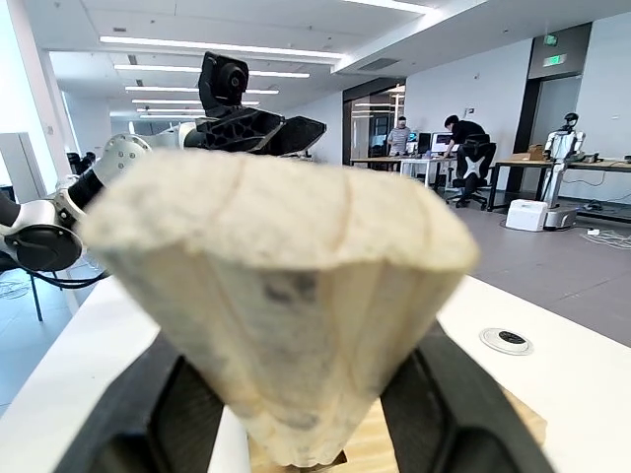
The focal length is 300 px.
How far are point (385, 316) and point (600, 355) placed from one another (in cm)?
45.2

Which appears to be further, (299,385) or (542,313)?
(542,313)

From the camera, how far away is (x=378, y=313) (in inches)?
2.12

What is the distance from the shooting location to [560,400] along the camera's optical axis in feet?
0.96

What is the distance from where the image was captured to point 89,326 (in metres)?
0.44

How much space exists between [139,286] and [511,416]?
0.07 metres

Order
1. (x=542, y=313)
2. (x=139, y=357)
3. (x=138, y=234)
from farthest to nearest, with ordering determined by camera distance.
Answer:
(x=542, y=313) → (x=139, y=357) → (x=138, y=234)

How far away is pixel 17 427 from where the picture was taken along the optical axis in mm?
277

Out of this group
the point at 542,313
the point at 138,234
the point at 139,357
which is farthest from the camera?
the point at 542,313

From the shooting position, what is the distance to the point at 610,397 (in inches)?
11.45

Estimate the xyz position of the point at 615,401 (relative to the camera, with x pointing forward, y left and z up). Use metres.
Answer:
(0.285, -0.299, -0.136)

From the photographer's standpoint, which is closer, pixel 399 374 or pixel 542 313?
pixel 399 374

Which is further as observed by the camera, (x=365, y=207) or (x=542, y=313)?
(x=542, y=313)

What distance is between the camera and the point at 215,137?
0.26 metres

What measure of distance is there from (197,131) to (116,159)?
0.367 ft

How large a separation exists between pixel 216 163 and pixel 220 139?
235mm

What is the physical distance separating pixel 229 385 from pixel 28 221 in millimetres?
387

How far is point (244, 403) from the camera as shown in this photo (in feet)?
0.23

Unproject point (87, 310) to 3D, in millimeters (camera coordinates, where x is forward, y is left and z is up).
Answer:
(480, 357, -77)

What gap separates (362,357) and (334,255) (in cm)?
2.7

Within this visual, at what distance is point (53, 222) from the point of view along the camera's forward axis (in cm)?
32.8

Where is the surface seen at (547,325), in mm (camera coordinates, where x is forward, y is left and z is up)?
(405, -321, -85)

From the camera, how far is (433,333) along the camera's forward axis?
0.214ft
